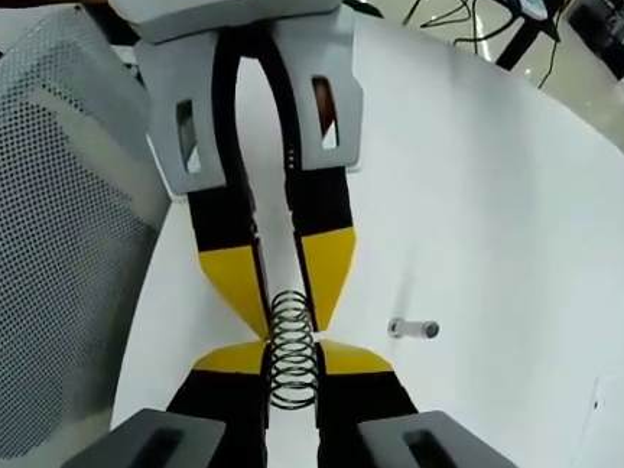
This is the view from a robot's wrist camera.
[request] what depth is the spot at pixel 442,322 at
No need to be exact. Tell me briefly.
[reply] Relative to the camera, the spot at pixel 442,322 sits at a depth of 24 cm.
[request] what depth is the spot at pixel 507,263 at
No need to be exact. Tell me briefly.
[reply] Relative to the camera, the spot at pixel 507,263 sits at a depth of 27 cm.
[request] what depth is the spot at pixel 351,280 at
No need to be exact. Tell me briefly.
[reply] Relative to the camera, the spot at pixel 351,280 sits at a depth of 24 cm.
[request] what depth is the spot at pixel 360,52 at
No need to be exact. Tell me briefly.
[reply] Relative to the camera, the spot at pixel 360,52 sits at a depth of 32 cm.
[request] what depth is the spot at pixel 321,393 at
No need to be exact. Tell me briefly.
[reply] Relative to the camera, the spot at pixel 321,393 sits at a depth of 8 cm.
[request] what depth is the spot at pixel 223,143 at
No need to be exact. Tell me briefly.
[reply] Relative to the camera, the spot at pixel 223,143 sits at a depth of 10 cm.
